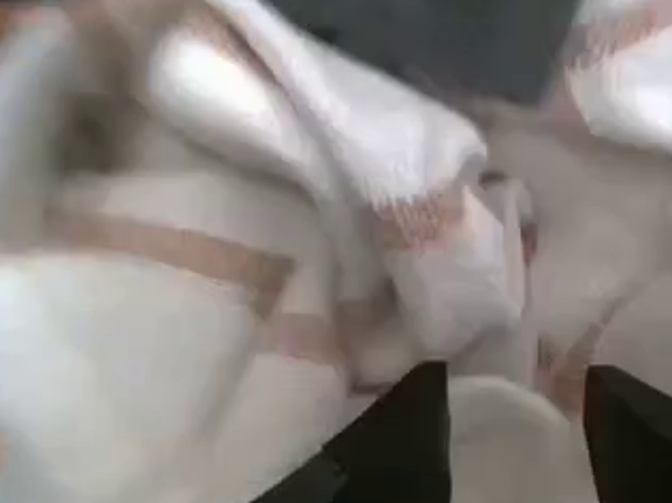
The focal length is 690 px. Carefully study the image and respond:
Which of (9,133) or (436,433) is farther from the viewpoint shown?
(9,133)

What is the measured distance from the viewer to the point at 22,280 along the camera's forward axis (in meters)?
0.111

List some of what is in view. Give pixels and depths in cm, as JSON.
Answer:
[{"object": "white towels", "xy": [197, 226], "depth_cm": 10.7}]

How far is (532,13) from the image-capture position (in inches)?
3.68

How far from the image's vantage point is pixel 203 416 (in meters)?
0.110

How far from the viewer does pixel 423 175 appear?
93 millimetres

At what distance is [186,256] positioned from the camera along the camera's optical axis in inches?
4.23

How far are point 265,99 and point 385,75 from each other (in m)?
0.018

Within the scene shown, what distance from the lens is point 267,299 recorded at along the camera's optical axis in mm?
107

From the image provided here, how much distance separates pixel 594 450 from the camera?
95 millimetres

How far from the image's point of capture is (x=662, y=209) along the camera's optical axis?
0.100 m

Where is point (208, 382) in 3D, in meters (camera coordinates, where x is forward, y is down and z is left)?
(0.109, 0.020, 0.019)

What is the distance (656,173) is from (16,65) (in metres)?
0.096

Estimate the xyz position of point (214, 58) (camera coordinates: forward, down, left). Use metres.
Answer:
(0.096, -0.025, 0.015)

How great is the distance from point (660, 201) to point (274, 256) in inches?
2.35

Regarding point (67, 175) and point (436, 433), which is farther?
point (67, 175)

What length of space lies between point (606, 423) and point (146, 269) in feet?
0.229
